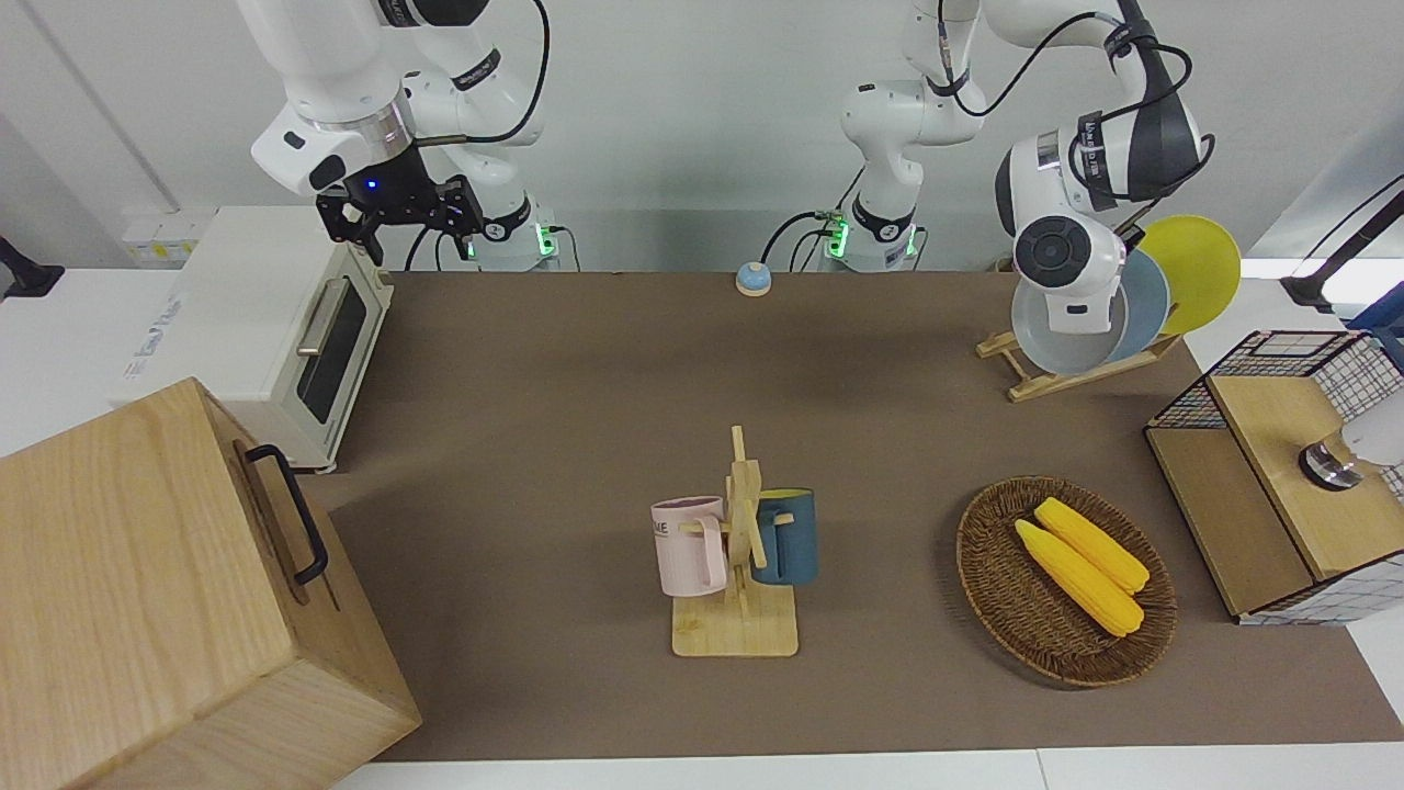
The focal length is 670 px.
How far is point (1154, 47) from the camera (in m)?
0.668
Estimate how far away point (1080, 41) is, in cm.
74.7
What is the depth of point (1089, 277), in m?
0.685
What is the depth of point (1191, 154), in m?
0.640
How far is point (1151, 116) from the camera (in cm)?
64.0
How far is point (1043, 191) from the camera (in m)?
0.690
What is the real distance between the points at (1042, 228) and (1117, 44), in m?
0.207
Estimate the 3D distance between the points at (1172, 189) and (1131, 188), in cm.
3.8
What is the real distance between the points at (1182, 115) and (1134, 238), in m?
0.255
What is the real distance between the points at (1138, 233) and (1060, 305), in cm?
16.4
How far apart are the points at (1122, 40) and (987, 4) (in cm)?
16.4
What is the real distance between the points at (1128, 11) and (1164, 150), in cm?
16.6
